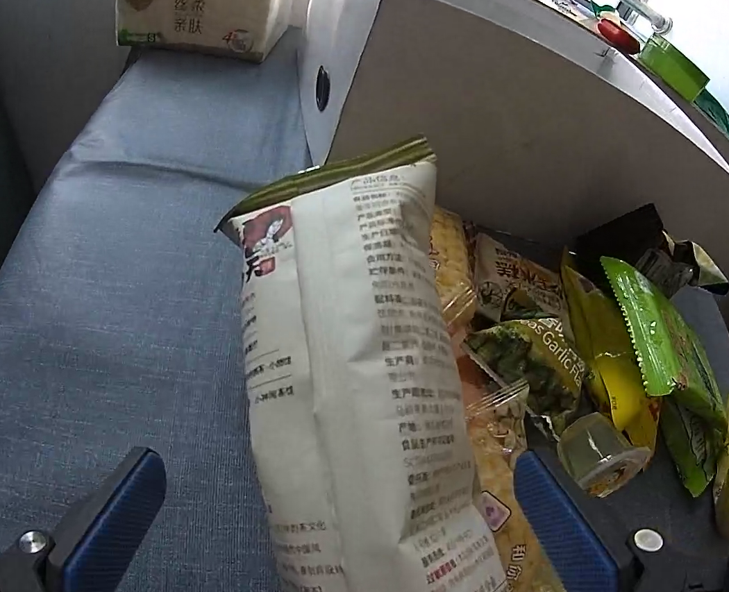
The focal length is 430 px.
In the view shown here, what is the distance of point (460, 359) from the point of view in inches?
6.51

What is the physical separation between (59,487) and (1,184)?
50.1 cm

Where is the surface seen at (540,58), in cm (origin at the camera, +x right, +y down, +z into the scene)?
(8.5, -11.5, 17.0)

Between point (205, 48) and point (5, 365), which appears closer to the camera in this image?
point (5, 365)

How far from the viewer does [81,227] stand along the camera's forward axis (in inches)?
6.70

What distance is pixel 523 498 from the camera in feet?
0.33

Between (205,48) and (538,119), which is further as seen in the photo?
(205,48)

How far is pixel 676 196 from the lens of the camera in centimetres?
23.4

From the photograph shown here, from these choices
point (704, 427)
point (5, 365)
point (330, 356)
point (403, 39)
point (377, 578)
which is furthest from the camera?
point (704, 427)

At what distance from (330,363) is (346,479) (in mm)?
25

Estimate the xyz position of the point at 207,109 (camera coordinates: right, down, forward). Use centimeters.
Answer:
(-10.0, -12.4, 24.7)

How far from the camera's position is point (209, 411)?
0.474 ft

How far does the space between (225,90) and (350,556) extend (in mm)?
291

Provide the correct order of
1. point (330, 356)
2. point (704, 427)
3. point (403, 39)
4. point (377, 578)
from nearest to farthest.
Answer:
point (377, 578), point (330, 356), point (403, 39), point (704, 427)

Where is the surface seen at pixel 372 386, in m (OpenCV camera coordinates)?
(0.002, 0.019, 0.087)

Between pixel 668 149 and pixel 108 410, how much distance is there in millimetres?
321

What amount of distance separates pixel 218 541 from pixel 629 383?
190 millimetres

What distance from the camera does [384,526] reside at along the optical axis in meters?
0.07

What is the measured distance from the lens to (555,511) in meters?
0.08

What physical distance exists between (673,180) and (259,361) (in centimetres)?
27.9

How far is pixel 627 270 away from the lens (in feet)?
0.62

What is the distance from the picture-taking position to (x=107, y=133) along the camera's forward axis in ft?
0.69

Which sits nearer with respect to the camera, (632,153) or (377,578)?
(377,578)
